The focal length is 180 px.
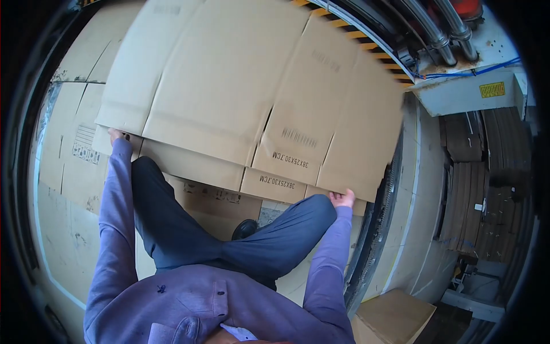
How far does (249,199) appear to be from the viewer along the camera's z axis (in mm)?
743

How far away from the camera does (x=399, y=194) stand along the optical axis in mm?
1152

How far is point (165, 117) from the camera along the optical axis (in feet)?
1.446

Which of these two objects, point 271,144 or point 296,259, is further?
point 271,144

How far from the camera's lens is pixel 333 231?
19.06 inches

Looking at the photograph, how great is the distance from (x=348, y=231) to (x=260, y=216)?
0.414 metres

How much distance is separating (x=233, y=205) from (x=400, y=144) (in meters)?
1.061

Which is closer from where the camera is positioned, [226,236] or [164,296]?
[164,296]

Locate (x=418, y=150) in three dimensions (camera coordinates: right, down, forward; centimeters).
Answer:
(139.8, -23.9, 129.6)

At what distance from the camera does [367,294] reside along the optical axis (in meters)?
1.124

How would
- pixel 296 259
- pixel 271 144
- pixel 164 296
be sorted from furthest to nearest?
1. pixel 271 144
2. pixel 296 259
3. pixel 164 296

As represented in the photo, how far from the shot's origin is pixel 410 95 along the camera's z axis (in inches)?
48.55

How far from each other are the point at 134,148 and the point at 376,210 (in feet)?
4.135

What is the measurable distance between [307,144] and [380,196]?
2.250ft

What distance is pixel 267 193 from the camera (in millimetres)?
618

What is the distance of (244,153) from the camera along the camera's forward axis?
0.538 meters

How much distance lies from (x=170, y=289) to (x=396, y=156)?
47.52 inches

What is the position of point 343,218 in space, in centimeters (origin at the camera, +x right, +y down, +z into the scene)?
(21.5, 14.0, 52.1)

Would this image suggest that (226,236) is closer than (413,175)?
Yes

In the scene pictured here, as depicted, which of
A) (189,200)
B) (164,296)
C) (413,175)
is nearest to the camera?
(164,296)

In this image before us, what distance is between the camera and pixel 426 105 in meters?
0.877

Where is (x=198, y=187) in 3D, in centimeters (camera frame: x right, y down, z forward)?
(-31.8, 5.0, 66.1)

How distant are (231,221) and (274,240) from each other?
31.2cm
